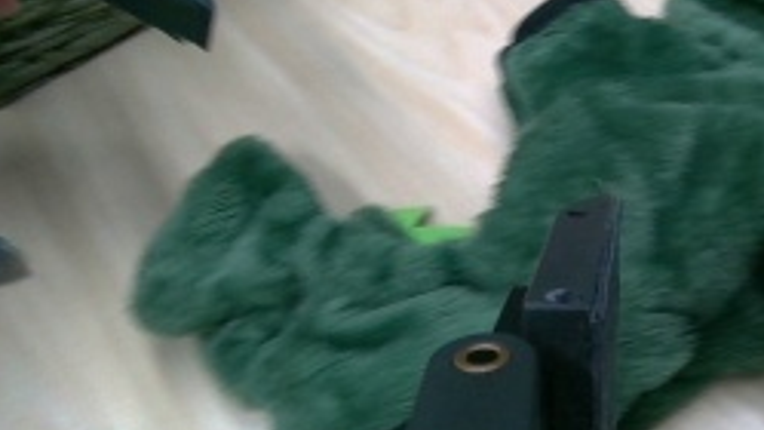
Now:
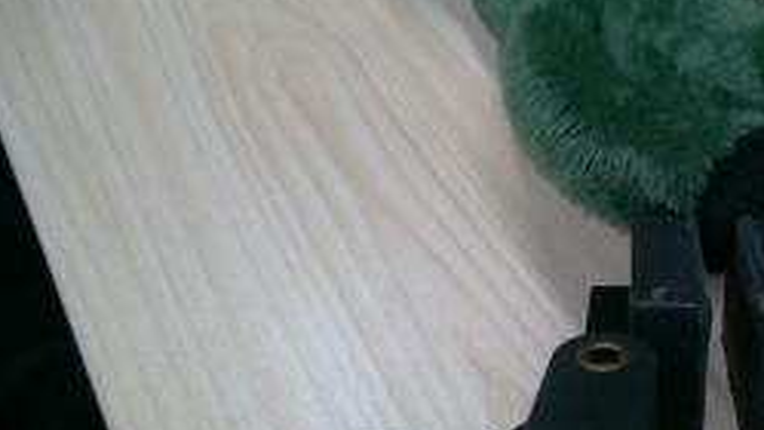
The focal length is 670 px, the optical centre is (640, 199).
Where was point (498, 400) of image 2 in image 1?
out of view
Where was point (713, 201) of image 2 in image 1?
moved
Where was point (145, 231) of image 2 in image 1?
out of view
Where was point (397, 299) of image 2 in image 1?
out of view
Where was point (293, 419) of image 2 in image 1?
out of view
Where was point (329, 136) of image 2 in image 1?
out of view
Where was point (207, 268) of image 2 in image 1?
out of view
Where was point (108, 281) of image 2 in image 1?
out of view
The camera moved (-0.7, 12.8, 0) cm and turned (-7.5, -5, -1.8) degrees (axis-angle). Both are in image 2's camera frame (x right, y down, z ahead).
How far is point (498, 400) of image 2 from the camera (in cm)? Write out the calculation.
In image 1: out of view, so can't triangulate
Depth ≈ 12.8 cm
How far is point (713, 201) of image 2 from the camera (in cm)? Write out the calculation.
In image 1: it moved, so can't triangulate
Depth ≈ 9.4 cm
